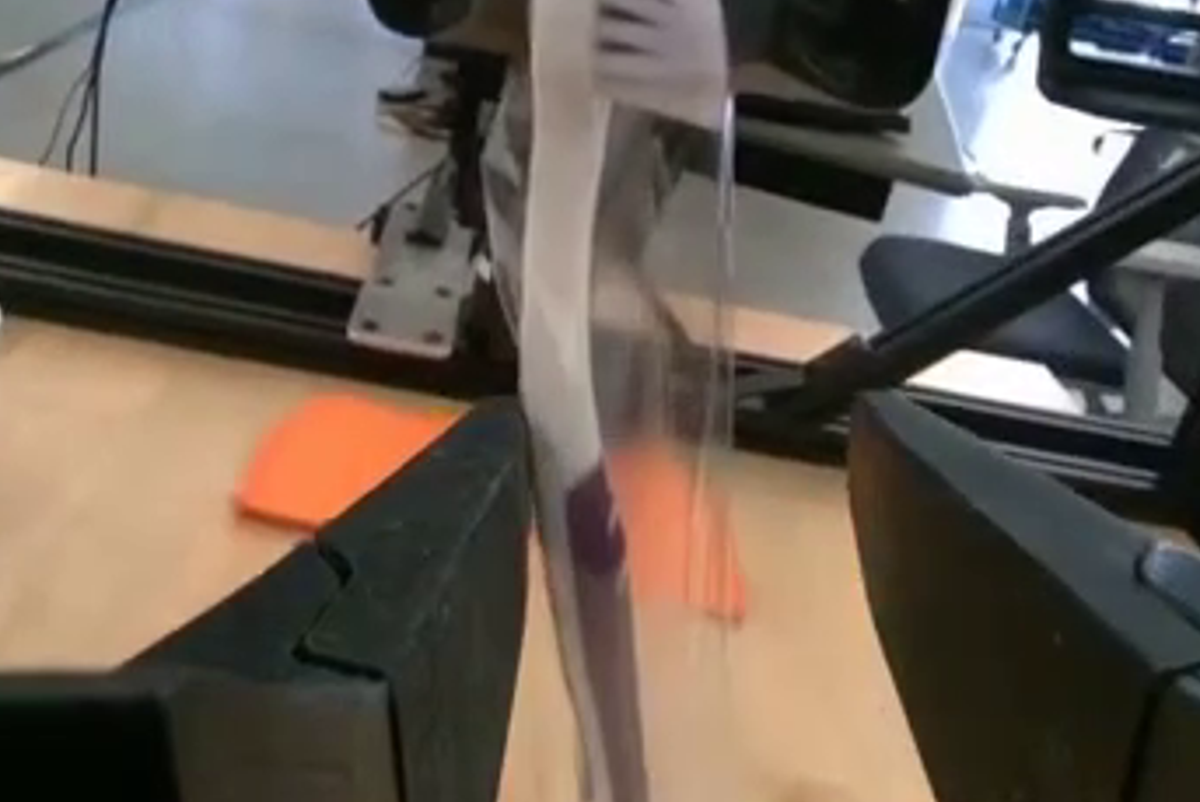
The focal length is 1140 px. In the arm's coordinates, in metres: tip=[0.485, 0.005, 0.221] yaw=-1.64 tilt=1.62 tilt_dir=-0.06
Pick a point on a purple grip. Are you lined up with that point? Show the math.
Purple grip: pixel (565, 260)
Where the gripper would land if lowered vertically: (684, 433)
Error right in the picture ≈ -0.014 m
Error up in the picture ≈ -0.010 m (measured parallel to the ground, though from here the point appears above the landing spot)
Picture right, in the arm's axes = (cos(yaw), sin(yaw)) = (cos(-1.64), sin(-1.64)) = (-0.069, -0.998)
Picture up, in the arm's axes = (-sin(yaw), cos(yaw)) = (0.998, -0.069)
Move = error right × picture right + error up × picture up = -0.014 × (-0.069, -0.998) + (-0.010) × (0.998, -0.069) = (-0.009, 0.015) m
New position = tip + move = (0.485, 0.005) + (-0.009, 0.015) = (0.476, 0.020) m
Distance to move = √((-0.009)² + 0.015²) = 0.017 m
Lined up (within 0.02 m)? 0.017 < 0.02, so yes
